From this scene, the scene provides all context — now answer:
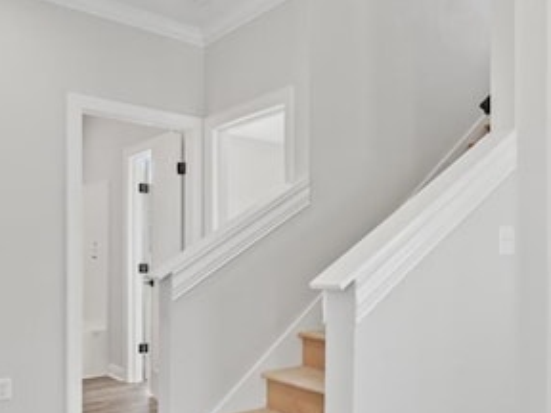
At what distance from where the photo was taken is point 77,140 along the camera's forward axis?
3717 millimetres

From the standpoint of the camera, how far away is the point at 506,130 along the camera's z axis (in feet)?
7.55

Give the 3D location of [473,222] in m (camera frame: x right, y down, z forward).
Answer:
(0.72, 0.06, 2.03)

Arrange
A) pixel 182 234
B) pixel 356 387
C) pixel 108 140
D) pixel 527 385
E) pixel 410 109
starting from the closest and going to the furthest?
1. pixel 356 387
2. pixel 527 385
3. pixel 410 109
4. pixel 182 234
5. pixel 108 140

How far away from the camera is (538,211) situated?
2317mm

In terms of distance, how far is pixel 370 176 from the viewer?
130 inches

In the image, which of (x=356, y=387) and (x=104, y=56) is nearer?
(x=356, y=387)

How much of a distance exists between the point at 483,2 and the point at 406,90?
43.8 inches

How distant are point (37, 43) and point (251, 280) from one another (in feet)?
6.16

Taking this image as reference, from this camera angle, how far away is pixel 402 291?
5.84ft

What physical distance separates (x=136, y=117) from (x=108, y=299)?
6.97 ft

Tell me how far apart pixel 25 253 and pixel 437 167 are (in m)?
2.43

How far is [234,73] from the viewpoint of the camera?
13.1 ft

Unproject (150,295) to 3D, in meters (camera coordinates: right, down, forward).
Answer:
(-1.01, 0.76, 5.08)

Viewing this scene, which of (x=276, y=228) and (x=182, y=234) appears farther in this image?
(x=182, y=234)

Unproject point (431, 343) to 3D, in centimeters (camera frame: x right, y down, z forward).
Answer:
(52, 45, 184)

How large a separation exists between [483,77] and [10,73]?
2.87 meters

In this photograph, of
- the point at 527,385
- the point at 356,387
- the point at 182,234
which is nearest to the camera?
the point at 356,387

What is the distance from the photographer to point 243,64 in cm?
390

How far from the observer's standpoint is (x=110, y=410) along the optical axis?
422 centimetres

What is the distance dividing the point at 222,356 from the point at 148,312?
2398 mm

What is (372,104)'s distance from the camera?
3291mm

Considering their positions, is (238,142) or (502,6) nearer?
(502,6)
